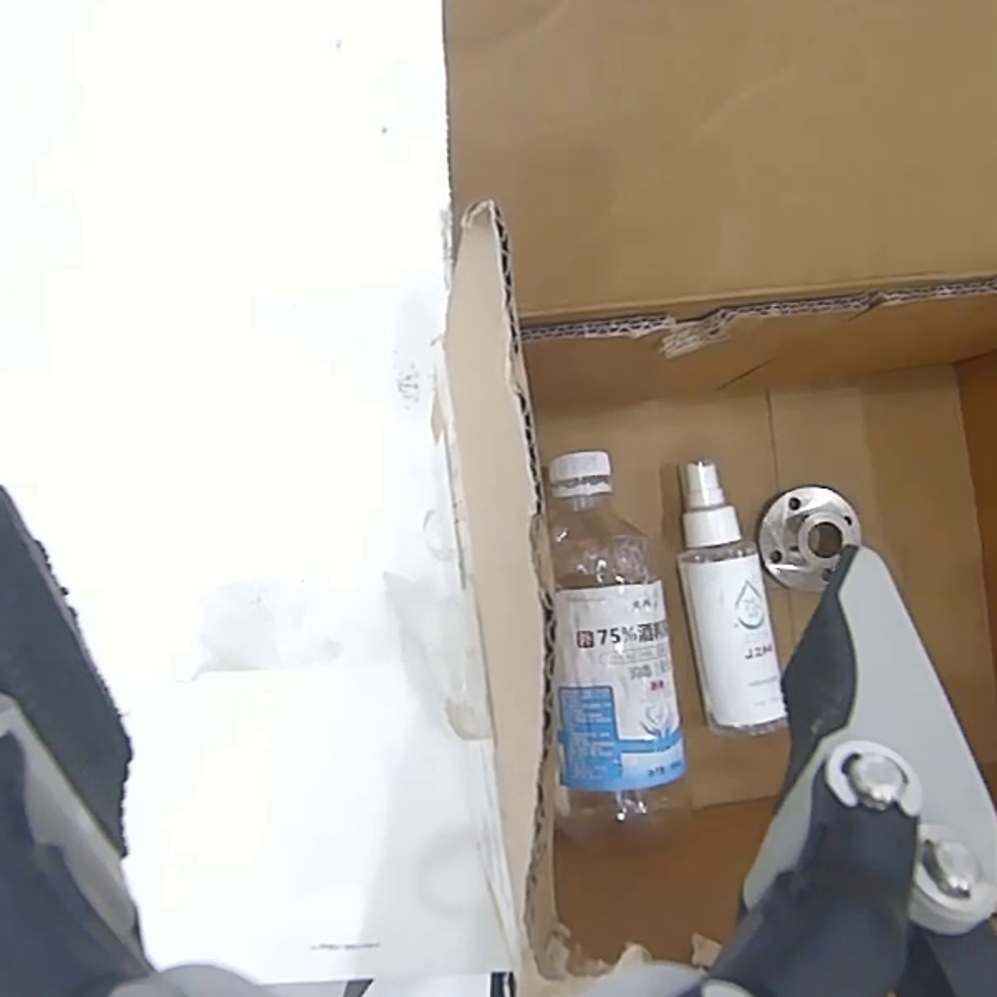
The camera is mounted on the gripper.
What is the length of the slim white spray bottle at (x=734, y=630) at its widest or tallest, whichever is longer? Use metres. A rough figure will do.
It measures roughly 0.14 metres.
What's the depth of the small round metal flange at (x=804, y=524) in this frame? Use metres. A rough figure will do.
0.41 metres or so.
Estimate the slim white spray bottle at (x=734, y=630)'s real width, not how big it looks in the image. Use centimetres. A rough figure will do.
My estimate is 4 centimetres.
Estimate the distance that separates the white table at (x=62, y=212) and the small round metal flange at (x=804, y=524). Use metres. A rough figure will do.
Roughly 0.43 metres.
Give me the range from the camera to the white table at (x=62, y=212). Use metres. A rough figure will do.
0.42 metres or so.
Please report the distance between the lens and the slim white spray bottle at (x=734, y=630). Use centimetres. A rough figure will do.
Looks like 40 centimetres.
